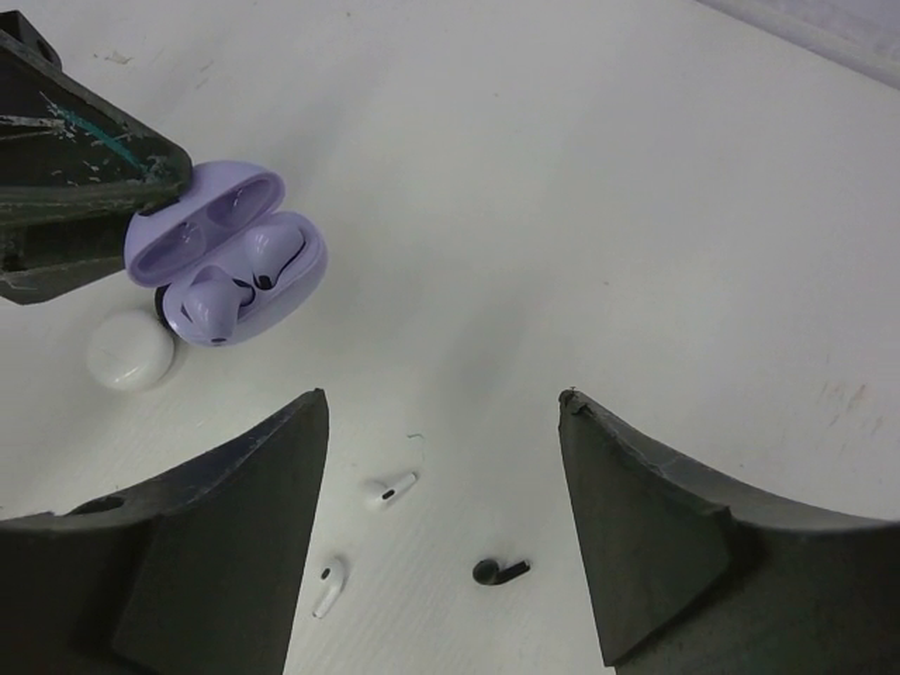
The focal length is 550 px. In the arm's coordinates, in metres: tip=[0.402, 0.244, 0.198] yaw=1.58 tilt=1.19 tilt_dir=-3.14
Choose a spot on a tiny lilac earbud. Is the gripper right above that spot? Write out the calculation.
Tiny lilac earbud: pixel (276, 245)
Going straight down, the gripper lands at: (442, 459)
Error right in the image ≈ -0.045 m
Error up in the image ≈ 0.040 m
Image right, in the arm's axes = (cos(yaw), sin(yaw)) = (cos(1.58), sin(1.58)) = (-0.009, 1.000)
Image up, in the arm's axes = (-sin(yaw), cos(yaw)) = (-1.000, -0.009)
Move = error right × image right + error up × image up = -0.045 × (-0.009, 1.000) + 0.040 × (-1.000, -0.009) = (-0.040, -0.045) m
Goal = tip + move = (0.402, 0.244) + (-0.040, -0.045) = (0.362, 0.199) m
Length of the move = √((-0.040)² + (-0.045)²) = 0.060 m
Lined up (within 0.02 m)? 0.060 ≥ 0.02, so no
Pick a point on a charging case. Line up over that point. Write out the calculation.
Charging case: pixel (191, 238)
Going straight down, the gripper lands at: (442, 459)
Error right in the image ≈ -0.068 m
Error up in the image ≈ 0.042 m
Image right, in the arm's axes = (cos(yaw), sin(yaw)) = (cos(1.58), sin(1.58)) = (-0.009, 1.000)
Image up, in the arm's axes = (-sin(yaw), cos(yaw)) = (-1.000, -0.009)
Move = error right × image right + error up × image up = -0.068 × (-0.009, 1.000) + 0.042 × (-1.000, -0.009) = (-0.041, -0.068) m
Goal = tip + move = (0.402, 0.244) + (-0.041, -0.068) = (0.361, 0.176) m
Length of the move = √((-0.041)² + (-0.068)²) = 0.079 m
Lined up before moving (within 0.02 m)? 0.079 ≥ 0.02, so no
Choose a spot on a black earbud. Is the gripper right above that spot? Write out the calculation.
Black earbud: pixel (488, 575)
Going straight down, the gripper lands at: (442, 459)
Error right in the image ≈ 0.026 m
Error up in the image ≈ -0.063 m
Image right, in the arm's axes = (cos(yaw), sin(yaw)) = (cos(1.58), sin(1.58)) = (-0.009, 1.000)
Image up, in the arm's axes = (-sin(yaw), cos(yaw)) = (-1.000, -0.009)
Move = error right × image right + error up × image up = 0.026 × (-0.009, 1.000) + (-0.063) × (-1.000, -0.009) = (0.063, 0.027) m
Goal = tip + move = (0.402, 0.244) + (0.063, 0.027) = (0.465, 0.271) m
Length of the move = √(0.063² + 0.027²) = 0.069 m
Lined up (within 0.02 m)? 0.069 ≥ 0.02, so no
